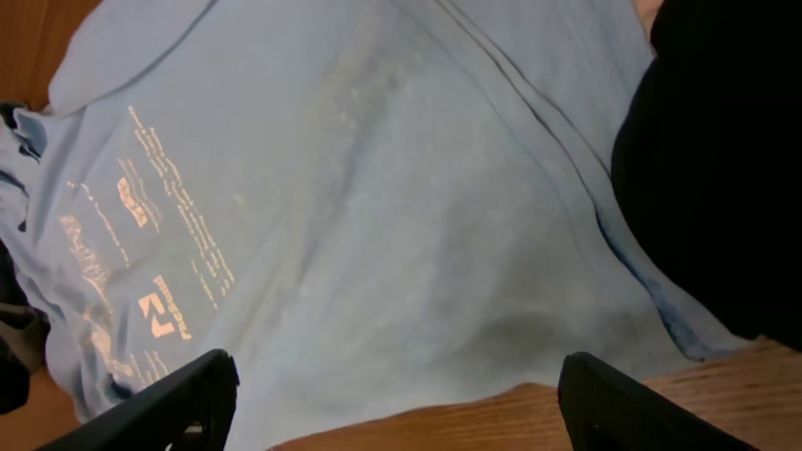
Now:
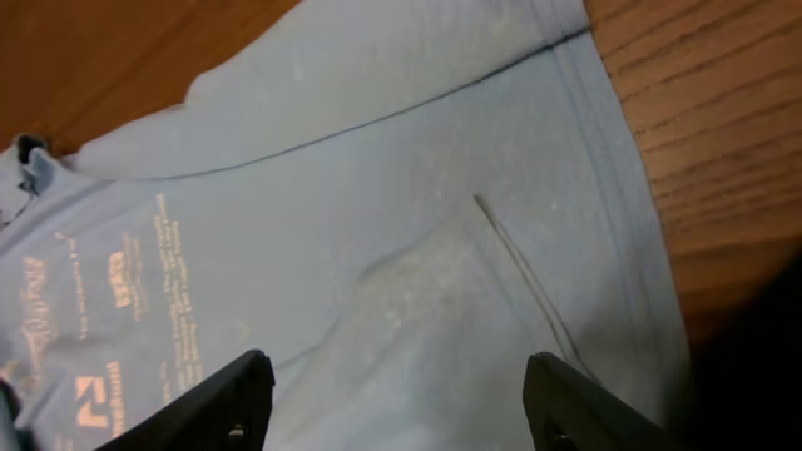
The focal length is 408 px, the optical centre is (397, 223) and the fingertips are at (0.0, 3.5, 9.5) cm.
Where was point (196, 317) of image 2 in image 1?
[199, 209]
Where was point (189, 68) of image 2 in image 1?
out of view
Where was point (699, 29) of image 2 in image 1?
out of view
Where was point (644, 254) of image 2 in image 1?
out of view
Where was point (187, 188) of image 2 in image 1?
[147, 89]
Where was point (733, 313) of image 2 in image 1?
out of view
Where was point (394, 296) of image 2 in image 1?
[342, 98]
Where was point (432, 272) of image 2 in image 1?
[370, 57]
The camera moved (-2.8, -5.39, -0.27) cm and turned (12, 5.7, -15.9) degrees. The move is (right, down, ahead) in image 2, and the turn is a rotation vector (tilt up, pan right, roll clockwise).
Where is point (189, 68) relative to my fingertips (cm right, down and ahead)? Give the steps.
Same point in image 1: out of view, so can't triangulate
Depth ≈ 26.3 cm
Right of the camera = (x - centre x) × depth / focal length = (189 - 397) × 26.3 / 408 = -13.4 cm
Down from the camera = (y - centre y) × depth / focal length = (68 - 223) × 26.3 / 408 = -10.0 cm
From the fingertips = (right, down, depth) - fingertips = (-13.4, -10.0, 26.3) - (0.0, 3.5, 9.5) = (-13.4, -13.5, 16.8) cm
If I closed now, would that point be between the fingertips? no
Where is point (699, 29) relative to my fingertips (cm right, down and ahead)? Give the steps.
Same point in image 1: out of view, so can't triangulate
Depth ≈ 13.0 cm
Right of the camera ≈ 9.8 cm
Down from the camera ≈ -6.3 cm
From the fingertips = (right, down, depth) - fingertips = (9.8, -6.3, 13.0) - (0.0, 3.5, 9.5) = (9.8, -9.8, 3.5) cm
If I closed now, would that point be between the fingertips? no
